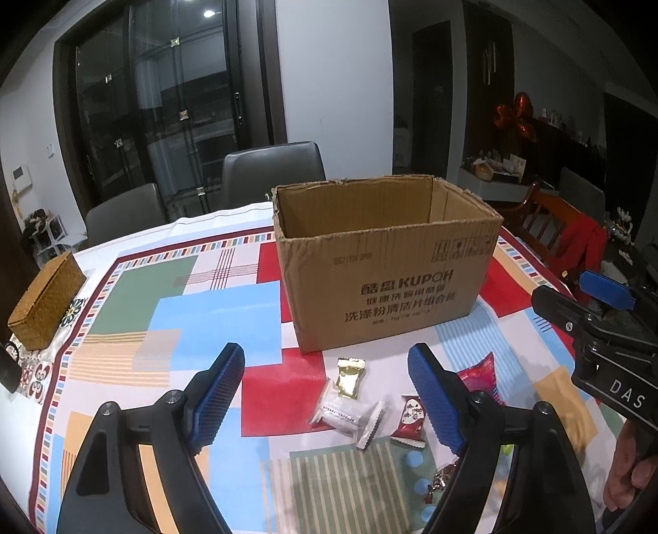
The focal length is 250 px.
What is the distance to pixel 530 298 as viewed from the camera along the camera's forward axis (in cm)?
32.2

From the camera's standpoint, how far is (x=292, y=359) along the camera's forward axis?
0.282 meters

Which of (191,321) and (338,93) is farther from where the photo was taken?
(338,93)

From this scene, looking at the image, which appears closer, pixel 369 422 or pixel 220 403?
pixel 220 403

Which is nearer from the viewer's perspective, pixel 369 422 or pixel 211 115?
pixel 369 422

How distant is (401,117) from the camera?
295.5cm

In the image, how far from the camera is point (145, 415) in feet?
0.201

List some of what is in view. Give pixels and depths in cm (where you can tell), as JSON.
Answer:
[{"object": "woven straw box", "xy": [45, 302]}, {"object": "open brown cardboard box", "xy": [383, 267], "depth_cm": 22.1}]

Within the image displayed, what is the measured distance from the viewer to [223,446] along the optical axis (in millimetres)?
201

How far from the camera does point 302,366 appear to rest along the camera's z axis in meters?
0.275

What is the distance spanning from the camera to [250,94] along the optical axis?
106.7cm

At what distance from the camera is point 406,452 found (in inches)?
7.53

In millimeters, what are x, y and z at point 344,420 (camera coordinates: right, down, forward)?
(16, 128, 204)

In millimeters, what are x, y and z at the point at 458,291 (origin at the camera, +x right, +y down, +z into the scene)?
(155, 14, 267)

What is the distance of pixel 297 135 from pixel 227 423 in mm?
1335

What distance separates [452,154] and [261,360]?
284.8 cm

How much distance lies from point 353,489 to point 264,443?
9.7cm

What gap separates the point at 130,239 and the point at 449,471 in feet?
2.872
